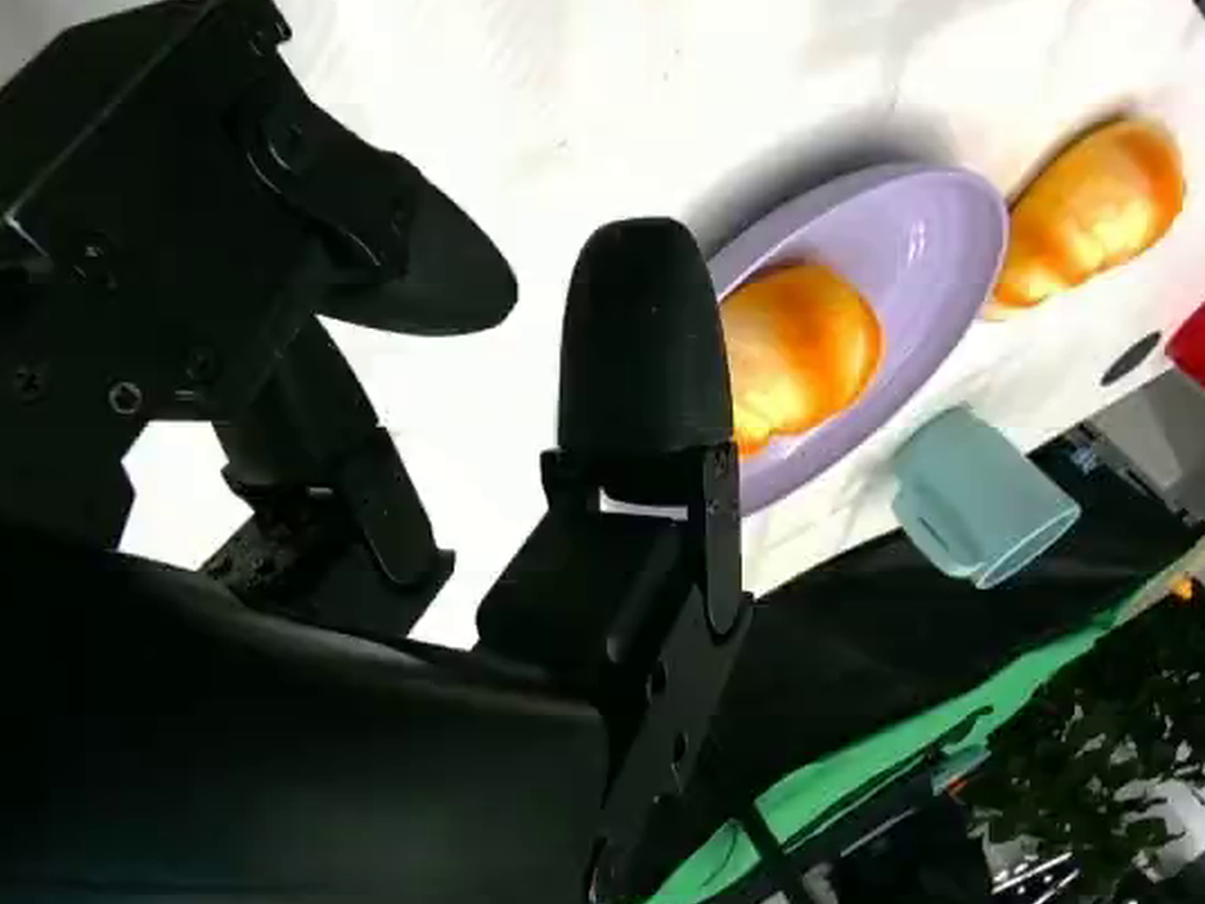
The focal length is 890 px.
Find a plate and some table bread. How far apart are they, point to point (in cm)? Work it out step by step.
Plate: at (945, 239), depth: about 35.6 cm
Table bread: at (1095, 205), depth: about 36.8 cm
Gap in the image plane: about 7.1 cm
Depth gap = 36.8 - 35.6 = 1.2 cm
Total distance = sqrt(gap in the image plane^2 + depth gap^2) = sqrt(7.1^2 + 1.2^2) = 7.2 cm
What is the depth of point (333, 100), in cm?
18.6
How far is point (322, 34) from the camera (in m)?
0.175
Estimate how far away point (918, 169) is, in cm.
28.7
